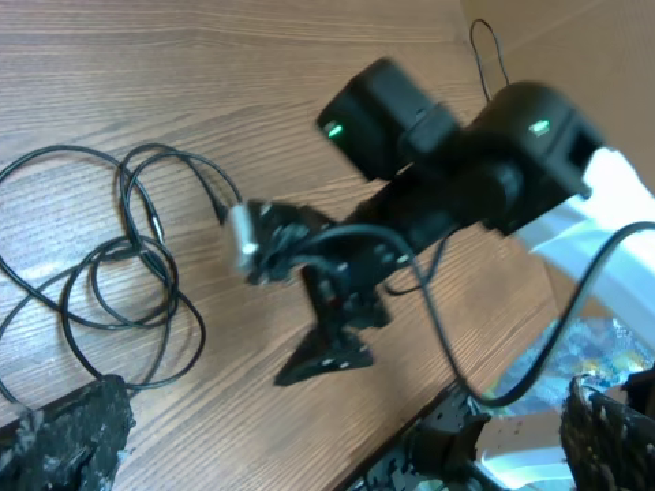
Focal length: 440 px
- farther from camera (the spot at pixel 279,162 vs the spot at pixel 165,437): the spot at pixel 279,162
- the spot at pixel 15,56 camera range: 16.8 inches
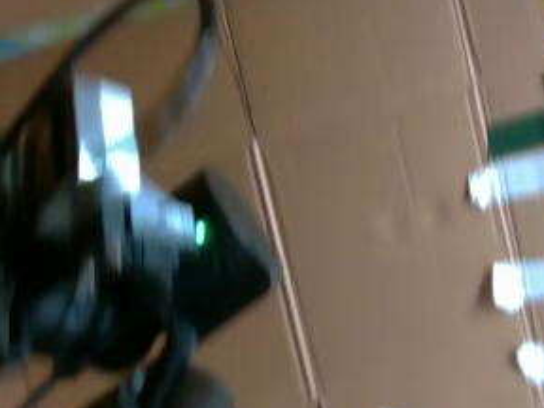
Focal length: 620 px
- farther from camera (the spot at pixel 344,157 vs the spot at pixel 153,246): the spot at pixel 344,157
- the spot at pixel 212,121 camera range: 34.7 inches
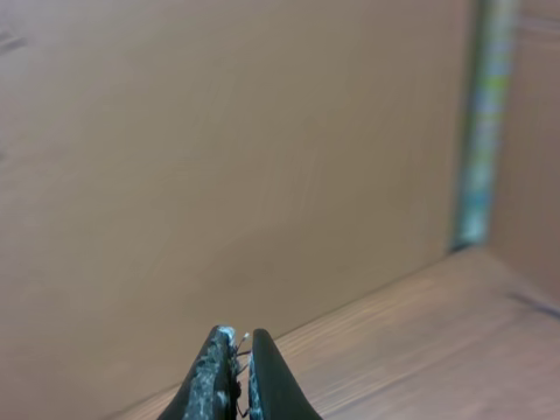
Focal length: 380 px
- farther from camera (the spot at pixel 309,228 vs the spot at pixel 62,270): the spot at pixel 309,228
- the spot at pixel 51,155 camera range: 16.3 inches
